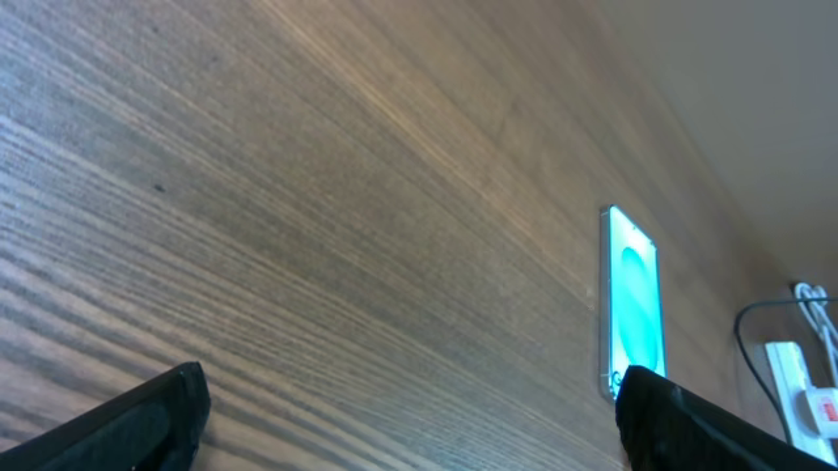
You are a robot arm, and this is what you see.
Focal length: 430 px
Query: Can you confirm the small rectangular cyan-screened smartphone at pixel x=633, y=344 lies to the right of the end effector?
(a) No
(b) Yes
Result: (b) Yes
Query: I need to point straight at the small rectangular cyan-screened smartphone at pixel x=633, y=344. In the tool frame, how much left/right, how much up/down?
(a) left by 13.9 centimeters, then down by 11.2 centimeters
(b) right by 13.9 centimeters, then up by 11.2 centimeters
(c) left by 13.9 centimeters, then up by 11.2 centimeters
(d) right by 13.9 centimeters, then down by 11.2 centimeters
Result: (d) right by 13.9 centimeters, then down by 11.2 centimeters
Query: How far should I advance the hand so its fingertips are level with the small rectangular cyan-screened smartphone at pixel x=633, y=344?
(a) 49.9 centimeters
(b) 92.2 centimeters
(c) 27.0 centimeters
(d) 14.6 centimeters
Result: (d) 14.6 centimeters
